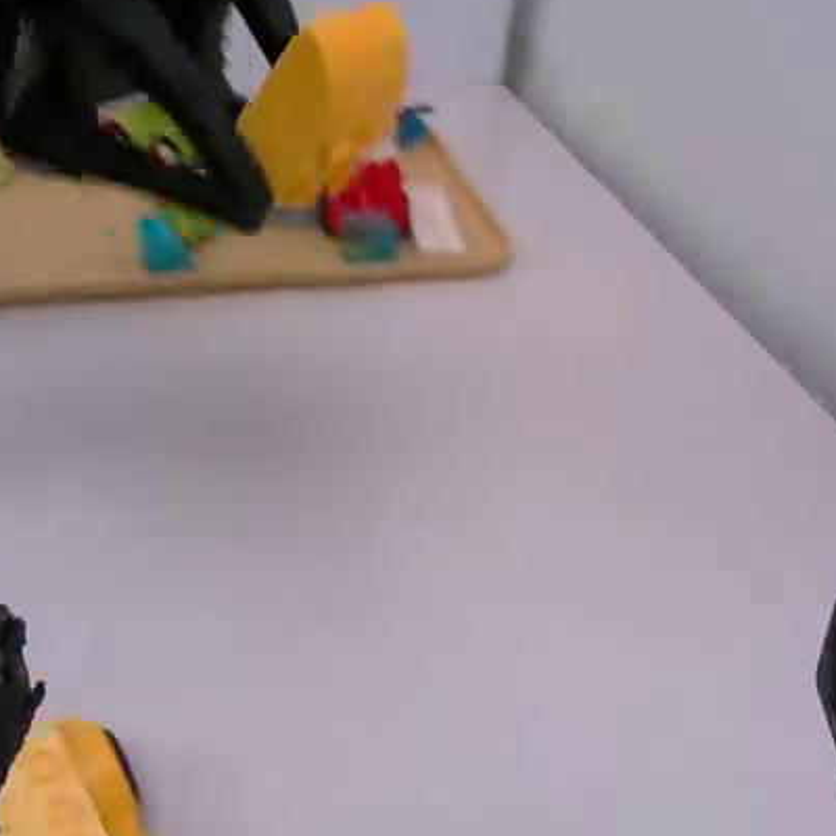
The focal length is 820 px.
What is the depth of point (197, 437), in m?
0.409
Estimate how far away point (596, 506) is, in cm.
39.8
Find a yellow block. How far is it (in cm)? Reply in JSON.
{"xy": [329, 97], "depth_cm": 19.3}
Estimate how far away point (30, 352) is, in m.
0.448
